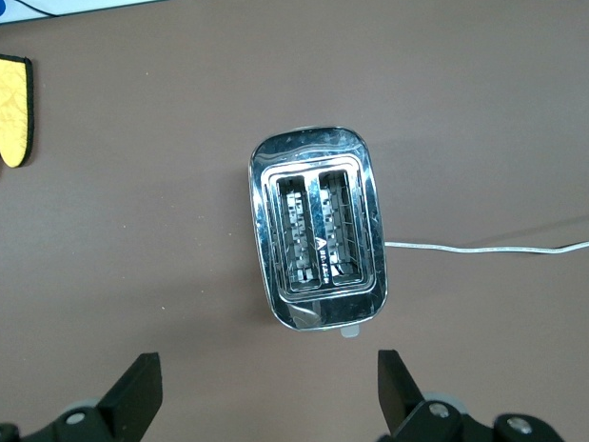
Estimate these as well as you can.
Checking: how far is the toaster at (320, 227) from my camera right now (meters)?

0.447 m.

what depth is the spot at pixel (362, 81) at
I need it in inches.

24.7 in.

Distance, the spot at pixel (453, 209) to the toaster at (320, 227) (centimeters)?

30.4 cm.

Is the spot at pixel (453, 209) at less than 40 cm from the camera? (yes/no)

No.

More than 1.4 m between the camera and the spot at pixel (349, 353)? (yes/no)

No.

